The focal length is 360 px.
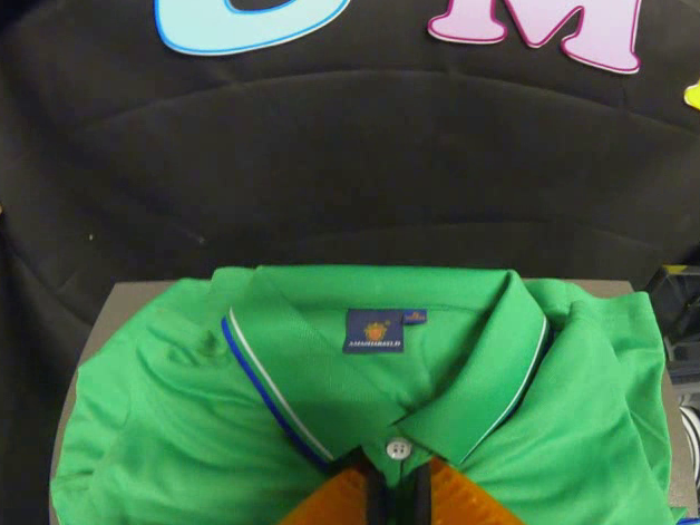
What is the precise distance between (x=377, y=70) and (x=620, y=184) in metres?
0.54

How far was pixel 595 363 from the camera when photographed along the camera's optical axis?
14.5 centimetres

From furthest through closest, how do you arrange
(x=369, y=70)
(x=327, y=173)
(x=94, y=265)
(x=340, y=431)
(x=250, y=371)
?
1. (x=94, y=265)
2. (x=327, y=173)
3. (x=369, y=70)
4. (x=250, y=371)
5. (x=340, y=431)

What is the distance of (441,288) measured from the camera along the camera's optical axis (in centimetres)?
19.3

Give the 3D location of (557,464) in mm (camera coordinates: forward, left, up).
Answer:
(115, -88, -97)

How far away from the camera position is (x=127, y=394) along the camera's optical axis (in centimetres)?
16.2

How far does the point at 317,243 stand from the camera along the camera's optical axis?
0.72 m

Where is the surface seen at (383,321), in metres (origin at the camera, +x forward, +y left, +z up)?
(0.185, -0.017, -0.035)

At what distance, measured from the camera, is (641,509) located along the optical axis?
0.08 m

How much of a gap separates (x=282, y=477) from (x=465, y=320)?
128 millimetres

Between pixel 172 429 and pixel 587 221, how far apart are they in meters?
0.82

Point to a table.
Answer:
(113,309)

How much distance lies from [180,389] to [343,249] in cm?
58.6

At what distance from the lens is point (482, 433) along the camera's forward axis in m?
0.13

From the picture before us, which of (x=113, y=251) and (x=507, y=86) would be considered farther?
(x=113, y=251)

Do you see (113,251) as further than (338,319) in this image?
Yes

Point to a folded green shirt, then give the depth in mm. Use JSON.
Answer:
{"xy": [183, 437], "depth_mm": 144}

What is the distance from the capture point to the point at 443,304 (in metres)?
0.19

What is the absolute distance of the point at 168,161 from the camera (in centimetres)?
57.1
